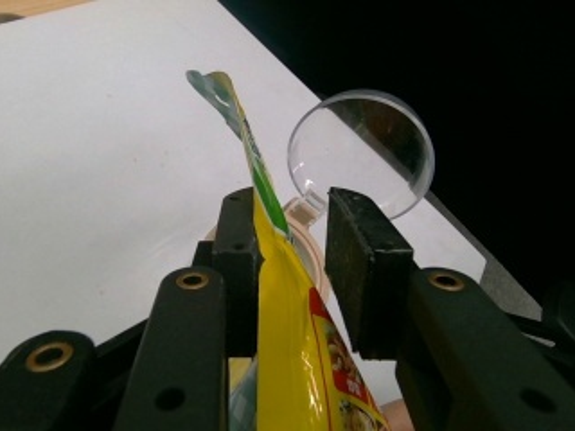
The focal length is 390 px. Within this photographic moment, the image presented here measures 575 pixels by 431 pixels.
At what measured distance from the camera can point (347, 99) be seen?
20.5 centimetres

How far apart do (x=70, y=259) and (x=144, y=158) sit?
10.6 centimetres

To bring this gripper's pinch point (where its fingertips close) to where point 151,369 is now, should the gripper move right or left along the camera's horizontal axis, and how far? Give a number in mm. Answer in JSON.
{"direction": "left", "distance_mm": 19}

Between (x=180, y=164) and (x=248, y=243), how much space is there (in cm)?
27.6

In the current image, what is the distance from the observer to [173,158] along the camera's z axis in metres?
0.34

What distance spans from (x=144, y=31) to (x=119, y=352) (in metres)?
0.41

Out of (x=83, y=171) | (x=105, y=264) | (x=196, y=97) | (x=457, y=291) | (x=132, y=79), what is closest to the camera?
(x=457, y=291)

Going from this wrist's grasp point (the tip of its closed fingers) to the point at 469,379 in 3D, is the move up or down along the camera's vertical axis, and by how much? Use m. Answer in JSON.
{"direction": "down", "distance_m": 0.020}

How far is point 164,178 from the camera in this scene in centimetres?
32.3

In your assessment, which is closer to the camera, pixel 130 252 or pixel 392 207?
pixel 392 207

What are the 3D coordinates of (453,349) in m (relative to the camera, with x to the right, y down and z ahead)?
(0.024, 0.020, 0.059)

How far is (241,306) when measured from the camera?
79mm

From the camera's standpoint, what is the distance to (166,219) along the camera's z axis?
1.004 feet

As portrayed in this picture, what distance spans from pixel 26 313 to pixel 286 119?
31.1 cm

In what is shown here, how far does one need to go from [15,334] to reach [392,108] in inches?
9.90

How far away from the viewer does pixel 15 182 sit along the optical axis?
0.857 feet

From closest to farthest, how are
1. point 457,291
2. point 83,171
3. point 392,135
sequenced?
point 457,291, point 392,135, point 83,171

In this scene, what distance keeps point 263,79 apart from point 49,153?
9.84 inches

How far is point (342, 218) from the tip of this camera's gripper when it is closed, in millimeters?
20

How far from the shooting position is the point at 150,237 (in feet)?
0.96

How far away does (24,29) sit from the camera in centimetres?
32.2

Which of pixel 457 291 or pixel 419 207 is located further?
pixel 419 207

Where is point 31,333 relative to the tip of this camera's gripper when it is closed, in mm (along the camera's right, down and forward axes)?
(-158, 70, 114)

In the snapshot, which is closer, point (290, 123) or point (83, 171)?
point (83, 171)

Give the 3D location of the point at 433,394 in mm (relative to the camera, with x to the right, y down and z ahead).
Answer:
(25, 31, 68)

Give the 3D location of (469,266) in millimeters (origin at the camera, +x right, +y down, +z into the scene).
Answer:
(210, 59, 469)

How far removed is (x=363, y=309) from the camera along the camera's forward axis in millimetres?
82
